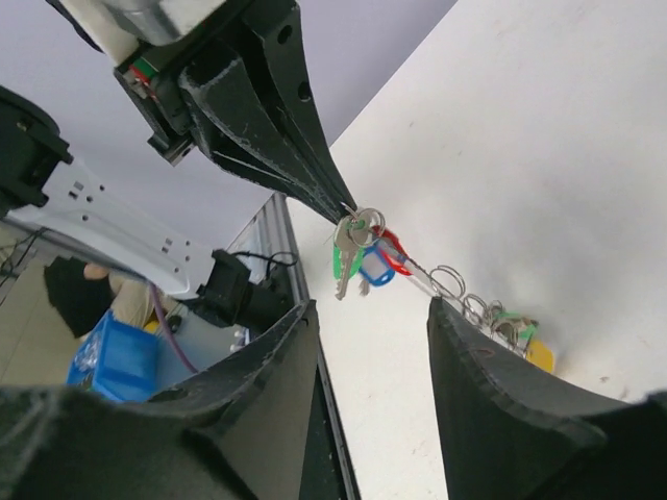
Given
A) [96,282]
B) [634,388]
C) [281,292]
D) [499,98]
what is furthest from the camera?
[96,282]

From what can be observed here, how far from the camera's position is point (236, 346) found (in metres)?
0.709

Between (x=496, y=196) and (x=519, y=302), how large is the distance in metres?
0.124

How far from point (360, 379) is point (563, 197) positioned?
0.269m

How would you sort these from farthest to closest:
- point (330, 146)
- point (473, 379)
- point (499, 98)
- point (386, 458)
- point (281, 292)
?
point (330, 146) > point (281, 292) > point (499, 98) > point (386, 458) > point (473, 379)

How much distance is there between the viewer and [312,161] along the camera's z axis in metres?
0.220

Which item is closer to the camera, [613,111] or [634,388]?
[634,388]

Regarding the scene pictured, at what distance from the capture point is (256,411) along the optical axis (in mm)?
74

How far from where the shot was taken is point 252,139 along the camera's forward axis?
19.1 centimetres

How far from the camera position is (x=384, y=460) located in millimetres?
398

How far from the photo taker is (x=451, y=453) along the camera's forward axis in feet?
0.330

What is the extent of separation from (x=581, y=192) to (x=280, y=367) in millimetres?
363

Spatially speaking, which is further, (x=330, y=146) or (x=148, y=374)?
(x=148, y=374)

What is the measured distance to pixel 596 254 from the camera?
1.086 ft

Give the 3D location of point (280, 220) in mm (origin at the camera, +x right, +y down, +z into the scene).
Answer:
(-90, -52, 801)

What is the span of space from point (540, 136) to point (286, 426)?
0.427 m

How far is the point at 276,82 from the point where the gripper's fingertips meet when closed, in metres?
0.099

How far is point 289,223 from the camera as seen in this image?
0.783 metres

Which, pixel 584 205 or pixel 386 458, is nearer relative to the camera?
pixel 584 205

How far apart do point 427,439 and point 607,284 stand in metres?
0.191

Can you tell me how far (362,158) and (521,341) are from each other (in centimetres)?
43.1

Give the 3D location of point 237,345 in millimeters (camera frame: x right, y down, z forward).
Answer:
(-147, 148, 711)

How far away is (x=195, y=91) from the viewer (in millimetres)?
157

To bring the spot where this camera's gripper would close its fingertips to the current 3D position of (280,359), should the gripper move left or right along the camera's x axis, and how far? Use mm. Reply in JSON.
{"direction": "left", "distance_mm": 24}

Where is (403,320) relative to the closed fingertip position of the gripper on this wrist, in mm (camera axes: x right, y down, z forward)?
(61, 54, 314)

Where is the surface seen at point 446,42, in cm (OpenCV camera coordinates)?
(17.1, -31.3, 66.3)

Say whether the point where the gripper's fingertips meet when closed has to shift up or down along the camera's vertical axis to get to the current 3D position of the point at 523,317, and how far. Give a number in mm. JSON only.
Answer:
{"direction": "down", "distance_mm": 36}
